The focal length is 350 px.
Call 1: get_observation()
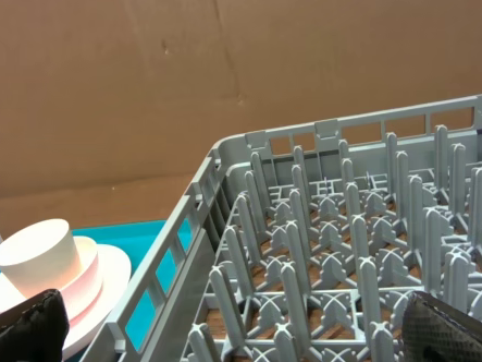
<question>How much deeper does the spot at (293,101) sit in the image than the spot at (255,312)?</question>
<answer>24.4 centimeters</answer>
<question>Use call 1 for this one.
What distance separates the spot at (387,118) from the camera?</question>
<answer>43.7 centimeters</answer>
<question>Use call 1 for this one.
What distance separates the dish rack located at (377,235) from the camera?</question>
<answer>36.7 centimeters</answer>
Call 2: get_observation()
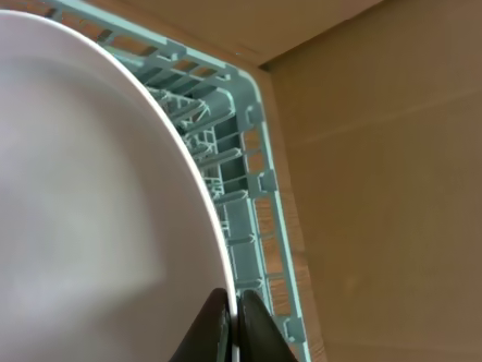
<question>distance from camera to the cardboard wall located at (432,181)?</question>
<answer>52.0 centimeters</answer>
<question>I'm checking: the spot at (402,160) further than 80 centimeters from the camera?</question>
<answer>nope</answer>
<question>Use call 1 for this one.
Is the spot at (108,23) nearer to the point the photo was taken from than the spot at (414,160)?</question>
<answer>nope</answer>
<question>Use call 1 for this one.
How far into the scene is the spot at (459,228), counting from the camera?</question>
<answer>35.4 centimeters</answer>
